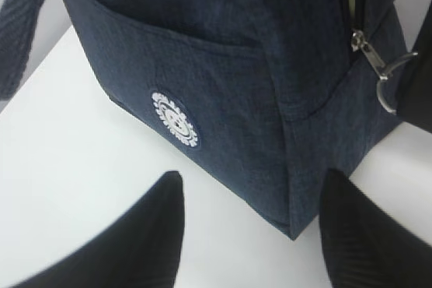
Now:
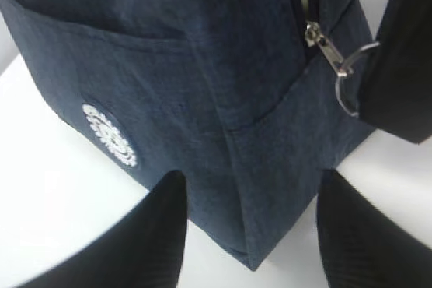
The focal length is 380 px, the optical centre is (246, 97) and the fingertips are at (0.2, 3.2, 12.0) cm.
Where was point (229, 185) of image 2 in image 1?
[280, 167]
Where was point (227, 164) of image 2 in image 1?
[281, 149]
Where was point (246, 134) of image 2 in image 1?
[302, 125]
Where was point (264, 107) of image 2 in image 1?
[317, 104]
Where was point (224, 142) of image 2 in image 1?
[282, 131]
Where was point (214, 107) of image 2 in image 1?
[276, 102]
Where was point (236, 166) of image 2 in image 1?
[290, 152]
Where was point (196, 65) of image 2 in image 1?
[266, 68]
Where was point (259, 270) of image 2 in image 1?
[297, 239]
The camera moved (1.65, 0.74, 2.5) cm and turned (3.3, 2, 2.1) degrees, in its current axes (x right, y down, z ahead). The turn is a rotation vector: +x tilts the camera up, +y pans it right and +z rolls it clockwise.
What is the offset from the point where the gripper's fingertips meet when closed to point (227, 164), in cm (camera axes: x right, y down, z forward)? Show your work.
Same point in image 1: (281, 149)
Lens distortion: small
With the camera's turn undone = (281, 149) rotated by (-3.3, -2, -2.1) degrees = (270, 170)
Parallax in x = 270 - 227 = 43 px
Pixels from centre = 270 - 246 = 24 px
Depth = (focal length * move right - pixels from centre * move ahead) / parallax = (380 * 1.65 - 24 * 2.5) / 43 = (627 - 60) / 43 = 567 / 43 = 13.2 cm
Right of the camera = (x - centre x) * depth / focal length = (227 - 246) * 13.2 / 380 = -0.7 cm
Down from the camera = (y - centre y) * depth / focal length = (164 - 97) * 13.2 / 380 = 2.3 cm
From the fingertips = (right, down, depth) - fingertips = (-0.7, 2.3, 13.2) - (0.2, 3.2, 12.0) = (-0.9, -0.9, 1.2) cm
Between the fingers? maybe
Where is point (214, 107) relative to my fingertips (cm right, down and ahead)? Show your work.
Same point in image 1: (276, 102)
Lens distortion: small
With the camera's turn undone = (276, 102) rotated by (-3.3, -2, -2.1) degrees = (263, 123)
Parallax in x = 263 - 214 = 49 px
Pixels from centre = 263 - 246 = 17 px
Depth = (focal length * move right - pixels from centre * move ahead) / parallax = (380 * 1.65 - 17 * 2.5) / 49 = (627 - 42.5) / 49 = 584.5 / 49 = 11.9 cm
Right of the camera = (x - centre x) * depth / focal length = (214 - 246) * 11.9 / 380 = -1.0 cm
Down from the camera = (y - centre y) * depth / focal length = (107 - 97) * 11.9 / 380 = 0.3 cm
From the fingertips = (right, down, depth) - fingertips = (-1.0, 0.3, 11.9) - (0.2, 3.2, 12.0) = (-1.2, -2.9, -0.1) cm
Between the fingers? no
